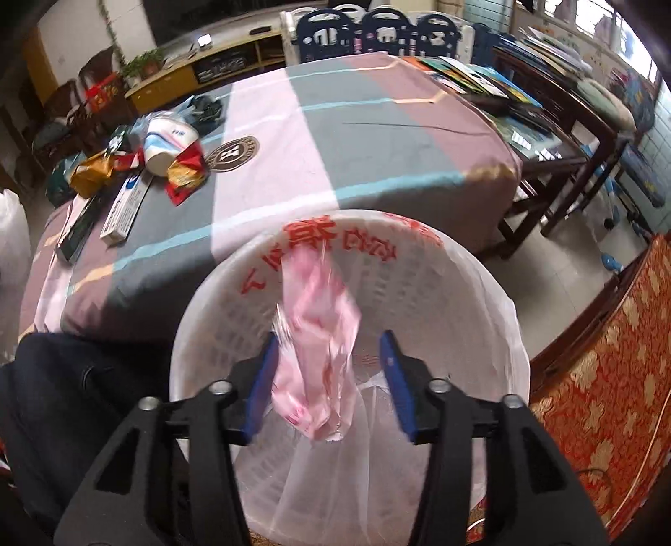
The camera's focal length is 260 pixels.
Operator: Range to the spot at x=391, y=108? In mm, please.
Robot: Maybe 338 millimetres.
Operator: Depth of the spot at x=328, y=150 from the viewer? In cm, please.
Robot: I'd estimate 28.9 centimetres.
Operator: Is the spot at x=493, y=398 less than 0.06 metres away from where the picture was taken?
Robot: No
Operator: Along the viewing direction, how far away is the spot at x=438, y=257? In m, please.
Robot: The depth is 0.210 metres.
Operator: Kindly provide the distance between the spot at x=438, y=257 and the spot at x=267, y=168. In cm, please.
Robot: Around 21.4 centimetres, point to point.
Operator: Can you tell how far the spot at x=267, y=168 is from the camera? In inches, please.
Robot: Approximately 11.1 inches.
